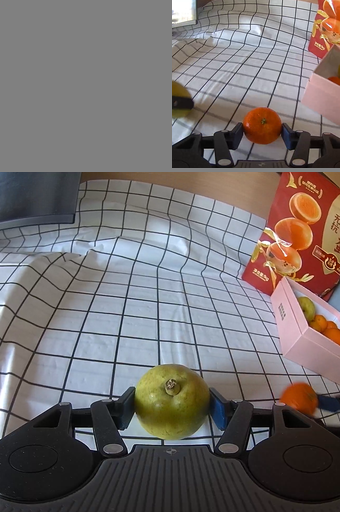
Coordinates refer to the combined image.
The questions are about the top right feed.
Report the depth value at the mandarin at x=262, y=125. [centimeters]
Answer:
11.7
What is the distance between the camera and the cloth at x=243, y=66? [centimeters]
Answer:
30.4
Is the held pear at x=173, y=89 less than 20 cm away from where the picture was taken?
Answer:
yes
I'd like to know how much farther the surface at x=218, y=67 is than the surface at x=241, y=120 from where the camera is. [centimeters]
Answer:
11.8
